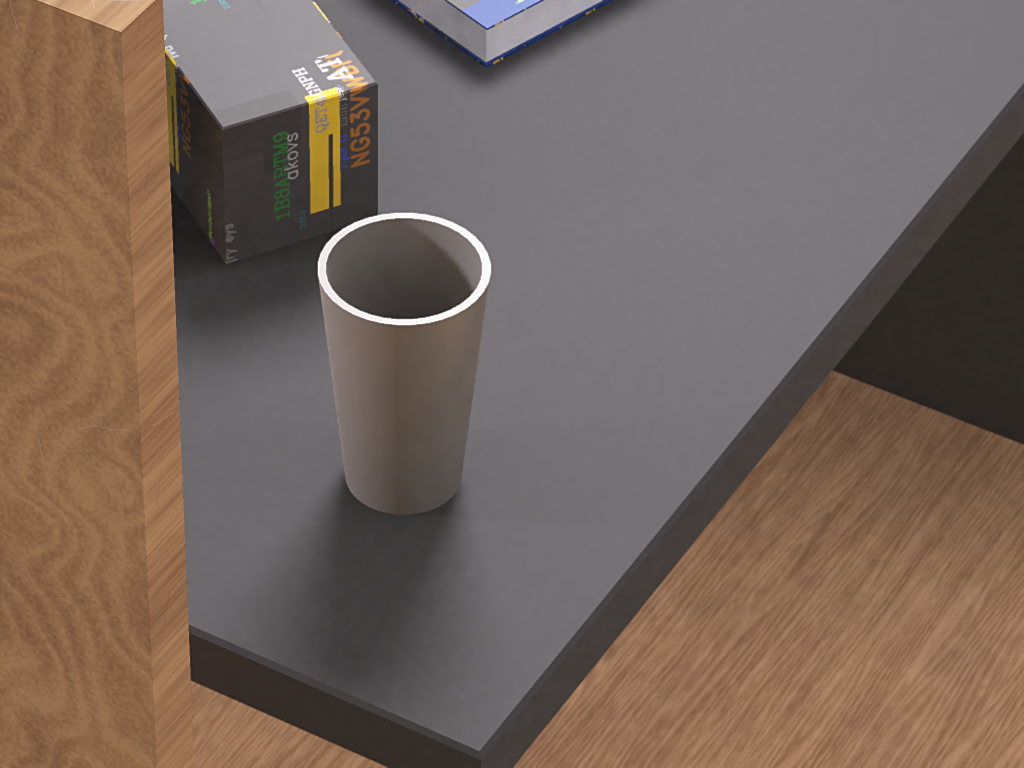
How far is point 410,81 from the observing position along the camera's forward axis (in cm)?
198.1

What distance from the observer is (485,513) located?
1.778 m

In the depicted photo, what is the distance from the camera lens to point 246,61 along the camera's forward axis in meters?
1.872

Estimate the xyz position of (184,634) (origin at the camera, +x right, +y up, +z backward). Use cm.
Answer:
(-10.0, -7.6, -138.6)

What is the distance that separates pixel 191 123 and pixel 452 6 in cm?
16.9

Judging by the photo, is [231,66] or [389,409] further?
[231,66]

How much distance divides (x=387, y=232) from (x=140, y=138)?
1.659 feet

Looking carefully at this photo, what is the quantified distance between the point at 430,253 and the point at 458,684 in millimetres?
169

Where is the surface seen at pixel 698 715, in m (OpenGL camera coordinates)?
(0.117, -0.208, -2.859)

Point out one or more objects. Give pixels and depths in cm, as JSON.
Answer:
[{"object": "box", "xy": [267, 123], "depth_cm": 184.8}]

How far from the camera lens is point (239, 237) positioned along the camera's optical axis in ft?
6.169

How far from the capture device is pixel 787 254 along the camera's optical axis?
1898 millimetres

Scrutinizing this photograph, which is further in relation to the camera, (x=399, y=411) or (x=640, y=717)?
(x=640, y=717)

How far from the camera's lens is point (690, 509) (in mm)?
1791

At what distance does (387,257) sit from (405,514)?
10.2 cm

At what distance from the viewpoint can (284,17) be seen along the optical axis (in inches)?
74.58

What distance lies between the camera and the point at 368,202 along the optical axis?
6.242ft

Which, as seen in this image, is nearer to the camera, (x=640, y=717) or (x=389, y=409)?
(x=389, y=409)
